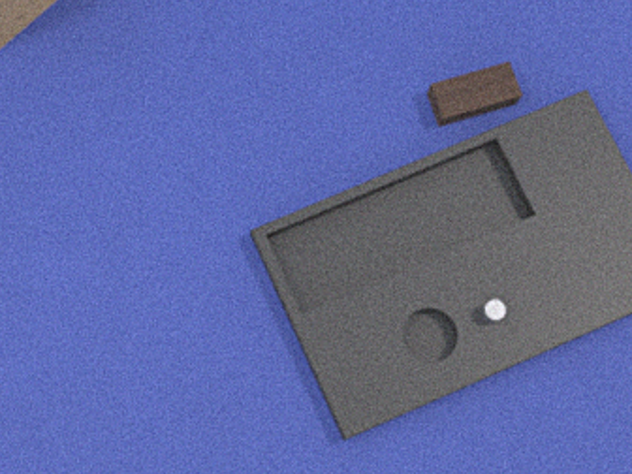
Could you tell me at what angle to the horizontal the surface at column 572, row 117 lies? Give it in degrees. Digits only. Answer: 0
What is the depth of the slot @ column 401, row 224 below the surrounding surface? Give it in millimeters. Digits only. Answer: 10
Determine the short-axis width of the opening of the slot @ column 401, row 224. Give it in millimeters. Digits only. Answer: 44
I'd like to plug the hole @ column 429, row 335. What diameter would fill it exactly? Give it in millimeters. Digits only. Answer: 27
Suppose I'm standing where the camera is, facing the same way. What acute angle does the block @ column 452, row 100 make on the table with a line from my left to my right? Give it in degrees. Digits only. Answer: 18
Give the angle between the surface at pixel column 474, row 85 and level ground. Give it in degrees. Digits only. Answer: 0
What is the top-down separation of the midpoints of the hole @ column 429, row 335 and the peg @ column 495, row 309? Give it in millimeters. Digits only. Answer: 32
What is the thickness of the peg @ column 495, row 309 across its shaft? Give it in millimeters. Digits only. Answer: 10
